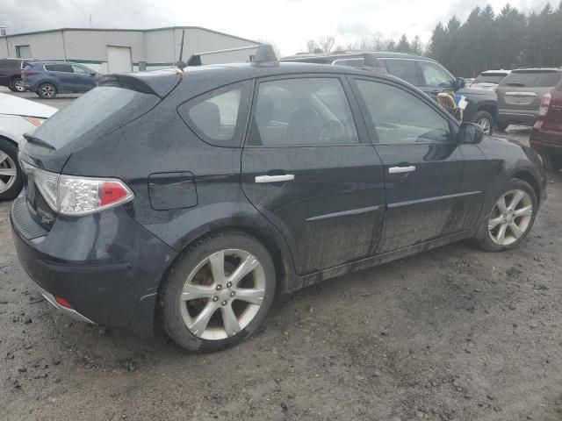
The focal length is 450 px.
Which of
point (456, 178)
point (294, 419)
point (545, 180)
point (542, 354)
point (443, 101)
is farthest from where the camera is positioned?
point (443, 101)

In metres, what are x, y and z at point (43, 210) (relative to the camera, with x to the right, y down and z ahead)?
(-1.22, 0.00, 2.34)

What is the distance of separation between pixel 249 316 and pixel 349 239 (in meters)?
0.83

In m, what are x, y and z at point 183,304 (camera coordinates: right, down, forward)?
(-0.51, 0.50, 2.40)

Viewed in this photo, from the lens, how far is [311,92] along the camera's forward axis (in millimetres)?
2877

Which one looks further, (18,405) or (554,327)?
(554,327)

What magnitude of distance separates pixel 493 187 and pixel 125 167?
9.79ft

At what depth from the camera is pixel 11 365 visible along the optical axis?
2449 millimetres

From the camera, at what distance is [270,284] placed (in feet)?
8.86

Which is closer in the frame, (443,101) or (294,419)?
(294,419)

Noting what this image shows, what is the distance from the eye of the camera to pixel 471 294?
3.36 meters

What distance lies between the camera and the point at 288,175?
102 inches

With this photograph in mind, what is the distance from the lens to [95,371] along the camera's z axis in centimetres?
244

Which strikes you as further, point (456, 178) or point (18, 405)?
point (456, 178)

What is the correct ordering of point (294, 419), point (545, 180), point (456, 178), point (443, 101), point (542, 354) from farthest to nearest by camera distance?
point (443, 101) > point (545, 180) > point (456, 178) > point (542, 354) > point (294, 419)

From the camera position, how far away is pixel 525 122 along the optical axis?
11172 mm

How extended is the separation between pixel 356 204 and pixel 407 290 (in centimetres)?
93

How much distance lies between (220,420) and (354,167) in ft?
5.37

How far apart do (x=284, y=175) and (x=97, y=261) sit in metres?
1.08

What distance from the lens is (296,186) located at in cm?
262

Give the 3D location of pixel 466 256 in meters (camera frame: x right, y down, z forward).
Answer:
(1.65, 0.41, 4.02)

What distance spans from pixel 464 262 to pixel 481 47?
177ft

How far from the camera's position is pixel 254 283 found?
267 cm
